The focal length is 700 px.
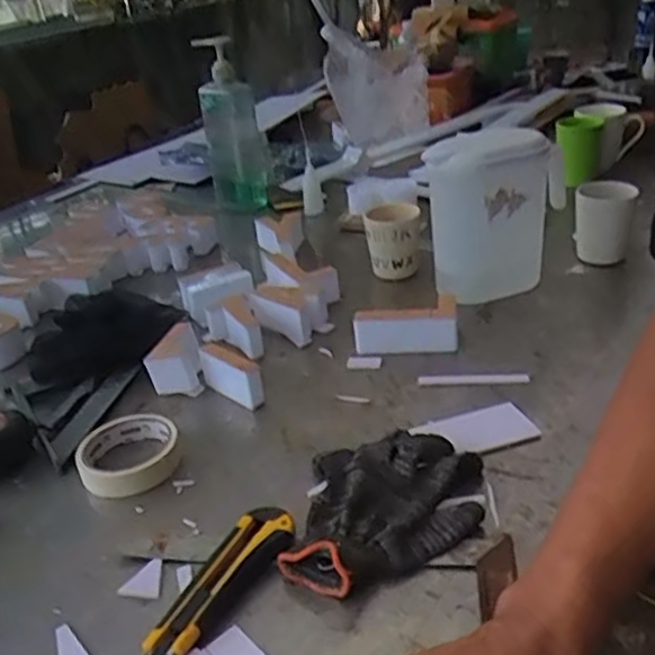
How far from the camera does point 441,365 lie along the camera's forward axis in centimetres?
74.8

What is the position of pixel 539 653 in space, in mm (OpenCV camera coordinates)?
(107, 165, 354)

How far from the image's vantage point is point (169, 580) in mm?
519

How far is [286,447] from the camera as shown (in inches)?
25.55

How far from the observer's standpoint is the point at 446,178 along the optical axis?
77.6 cm

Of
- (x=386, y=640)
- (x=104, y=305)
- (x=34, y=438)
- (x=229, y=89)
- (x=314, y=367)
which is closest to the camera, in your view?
(x=386, y=640)

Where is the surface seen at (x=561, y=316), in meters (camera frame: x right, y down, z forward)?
(0.274, -0.013, 0.822)

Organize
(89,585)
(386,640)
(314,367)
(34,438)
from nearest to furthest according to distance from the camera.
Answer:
(386,640) < (89,585) < (34,438) < (314,367)

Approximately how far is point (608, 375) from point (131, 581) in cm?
48.9

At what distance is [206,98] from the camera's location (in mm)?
1144

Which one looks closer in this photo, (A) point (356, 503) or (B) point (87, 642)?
(B) point (87, 642)

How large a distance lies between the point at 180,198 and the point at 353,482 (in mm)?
951

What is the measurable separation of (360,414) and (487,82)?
52.29 inches

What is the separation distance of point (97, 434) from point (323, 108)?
1.288 m

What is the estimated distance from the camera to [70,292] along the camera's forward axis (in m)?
0.944

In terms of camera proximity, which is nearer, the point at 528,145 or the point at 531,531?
the point at 531,531

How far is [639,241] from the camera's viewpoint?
911mm

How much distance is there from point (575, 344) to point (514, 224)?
0.515ft

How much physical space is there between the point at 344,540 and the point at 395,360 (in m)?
0.280

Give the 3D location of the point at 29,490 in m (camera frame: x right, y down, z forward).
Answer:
(-0.271, 0.148, 0.638)

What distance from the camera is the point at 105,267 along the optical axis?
3.296 ft

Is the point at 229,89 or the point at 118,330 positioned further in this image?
the point at 229,89

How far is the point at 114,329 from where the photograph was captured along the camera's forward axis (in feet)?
2.738
